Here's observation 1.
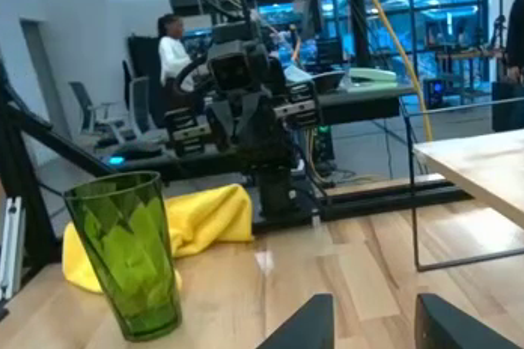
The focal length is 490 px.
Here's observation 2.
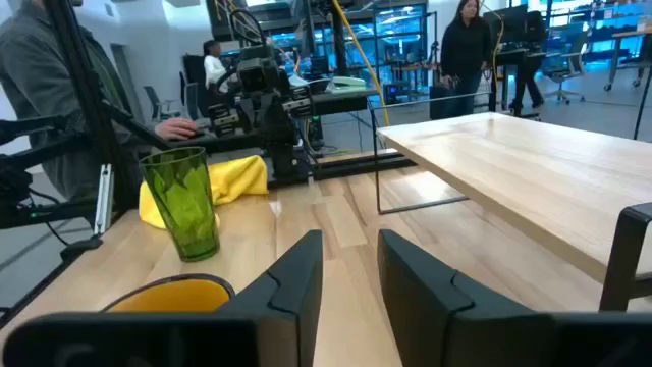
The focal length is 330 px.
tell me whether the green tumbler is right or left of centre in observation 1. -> Left
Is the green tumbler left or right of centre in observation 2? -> Left
